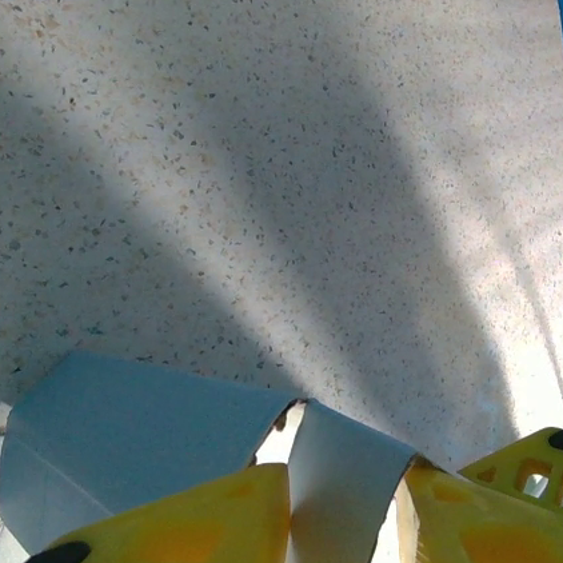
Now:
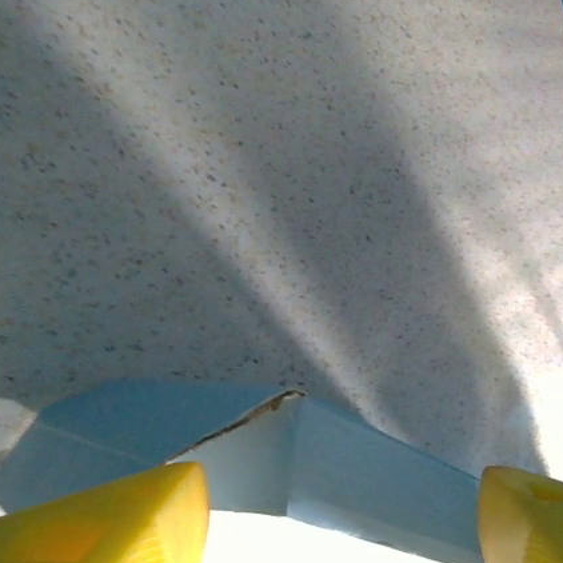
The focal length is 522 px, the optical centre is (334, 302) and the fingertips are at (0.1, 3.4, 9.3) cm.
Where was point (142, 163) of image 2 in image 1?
[97, 115]
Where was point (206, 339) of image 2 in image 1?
[175, 319]
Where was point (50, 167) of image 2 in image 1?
out of view
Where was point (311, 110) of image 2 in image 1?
[291, 59]
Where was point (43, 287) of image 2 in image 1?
out of view
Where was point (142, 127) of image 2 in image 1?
[96, 71]
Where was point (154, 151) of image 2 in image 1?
[111, 100]
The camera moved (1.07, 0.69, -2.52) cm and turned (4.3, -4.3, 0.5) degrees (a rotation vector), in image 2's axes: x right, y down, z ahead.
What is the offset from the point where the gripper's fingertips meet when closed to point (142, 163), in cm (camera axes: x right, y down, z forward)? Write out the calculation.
Same point in image 1: (97, 115)
Lens distortion: small
Corrected for the turn = (97, 115) rotated by (-4.3, 4.3, -0.5) degrees = (146, 165)
Disparity in x = 146 - 142 = 4 px, too small to triangulate
Estimated depth ≈ 24.1 cm
Right of the camera ≈ -9.0 cm
Down from the camera ≈ -6.5 cm
Offset = (right, down, depth) - fingertips = (-9.0, -6.5, 24.1) - (0.1, 3.4, 9.3) = (-9.1, -9.9, 14.8) cm
If I closed now, would that point be between the fingertips? no
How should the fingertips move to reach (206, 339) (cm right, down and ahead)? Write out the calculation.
Same point in image 1: (175, 319)
Lens distortion: small
Corrected for the turn = (175, 319) rotated by (-4.3, 4.3, -0.5) degrees = (217, 359)
Disparity in y = 359 - 339 = 20 px
Pixels from centre = 359 - 302 = 57 px
Depth = (focal length × move down - pixels from centre × move ahead) / disparity = (522 × 0.69 - 57 × (-2.52)) / 20 = (360.18 - (-143.64)) / 20 = 503.82 / 20 = 25.2 cm
Right of the camera = (x - centre x) × depth / focal length = (206 - 334) × 25.2 / 522 = -6.2 cm
Down from the camera = (y - centre y) × depth / focal length = (339 - 302) × 25.2 / 522 = 1.8 cm
Offset = (right, down, depth) - fingertips = (-6.2, 1.8, 25.2) - (0.1, 3.4, 9.3) = (-6.3, -1.6, 15.9) cm
If I closed now, would that point be between the fingertips? no
